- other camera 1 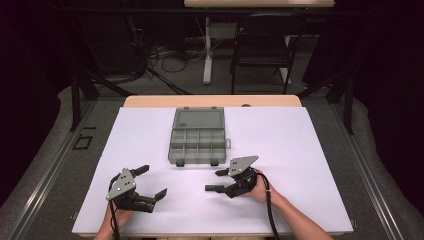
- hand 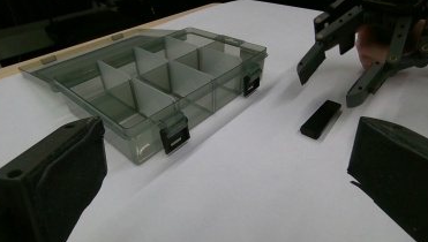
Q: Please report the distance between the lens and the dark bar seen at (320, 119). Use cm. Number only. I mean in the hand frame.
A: 24.4
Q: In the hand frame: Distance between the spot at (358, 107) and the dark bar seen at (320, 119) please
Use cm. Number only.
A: 6.2
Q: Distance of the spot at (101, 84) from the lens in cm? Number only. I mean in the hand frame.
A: 29.1
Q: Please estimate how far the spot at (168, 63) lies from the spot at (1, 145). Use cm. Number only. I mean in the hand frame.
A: 17.7
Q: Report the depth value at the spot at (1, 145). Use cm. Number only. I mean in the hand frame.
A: 22.7
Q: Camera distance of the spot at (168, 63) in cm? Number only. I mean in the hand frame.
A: 27.0
